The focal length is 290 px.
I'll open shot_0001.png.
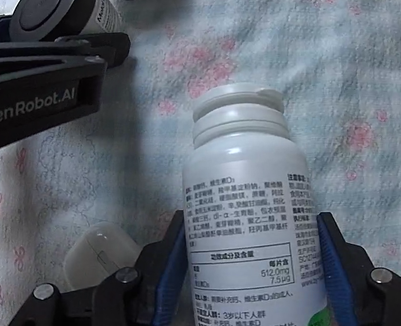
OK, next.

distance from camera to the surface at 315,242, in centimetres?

Approx. 8.8 cm

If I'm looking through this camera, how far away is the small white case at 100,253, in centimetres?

Approx. 12.5 cm

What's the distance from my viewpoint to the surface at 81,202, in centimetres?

Approx. 14.8 cm

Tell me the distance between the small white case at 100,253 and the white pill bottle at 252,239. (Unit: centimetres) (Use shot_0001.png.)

Approx. 7.7 cm

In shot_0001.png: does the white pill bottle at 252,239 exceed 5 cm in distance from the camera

Yes

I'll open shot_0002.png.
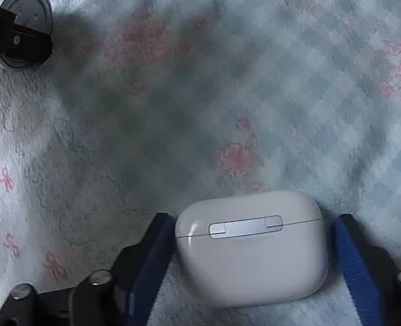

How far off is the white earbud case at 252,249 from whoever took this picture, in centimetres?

Approx. 9.8 cm

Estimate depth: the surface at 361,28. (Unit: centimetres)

Approx. 12.0 cm

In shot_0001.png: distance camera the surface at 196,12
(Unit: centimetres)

Approx. 15.2 cm

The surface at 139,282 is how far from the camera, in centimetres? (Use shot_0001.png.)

Approx. 8.0 cm

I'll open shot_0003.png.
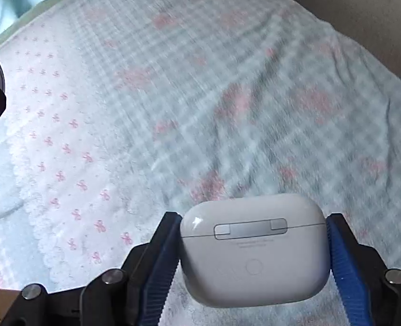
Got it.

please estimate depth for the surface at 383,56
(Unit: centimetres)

Approx. 46.2 cm

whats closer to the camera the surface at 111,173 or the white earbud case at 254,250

The white earbud case at 254,250

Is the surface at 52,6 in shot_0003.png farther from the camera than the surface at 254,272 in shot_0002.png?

Yes

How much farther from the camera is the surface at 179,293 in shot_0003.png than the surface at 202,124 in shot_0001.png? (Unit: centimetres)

17.9 cm

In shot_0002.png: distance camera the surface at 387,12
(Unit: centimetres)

Approx. 11.8 cm

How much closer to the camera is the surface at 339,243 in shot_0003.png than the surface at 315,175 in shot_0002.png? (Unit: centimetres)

2.3 cm

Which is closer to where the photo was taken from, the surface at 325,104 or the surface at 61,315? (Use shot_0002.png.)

The surface at 61,315

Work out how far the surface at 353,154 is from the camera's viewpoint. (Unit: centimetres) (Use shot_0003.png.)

Approx. 29.2 cm

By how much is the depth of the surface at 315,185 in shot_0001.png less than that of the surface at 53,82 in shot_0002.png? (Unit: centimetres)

2.7 cm

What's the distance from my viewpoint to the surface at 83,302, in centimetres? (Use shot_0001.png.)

Approx. 7.7 cm

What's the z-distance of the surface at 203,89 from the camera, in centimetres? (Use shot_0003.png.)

Approx. 36.4 cm

